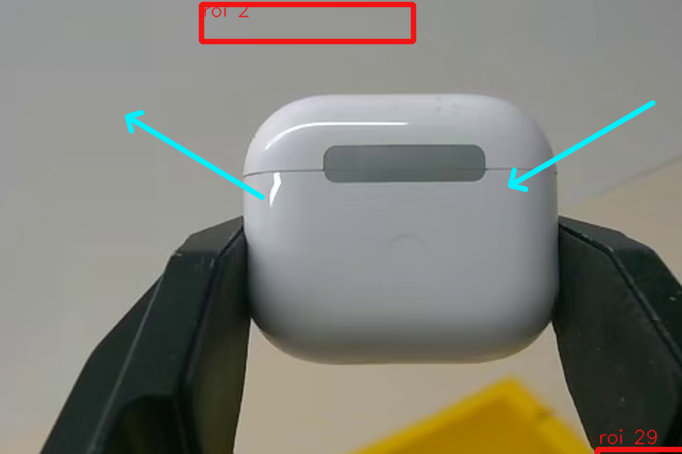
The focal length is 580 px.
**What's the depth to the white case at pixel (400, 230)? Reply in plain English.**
8.7cm or so.

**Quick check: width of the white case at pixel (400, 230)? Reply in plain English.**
roughly 4.9cm

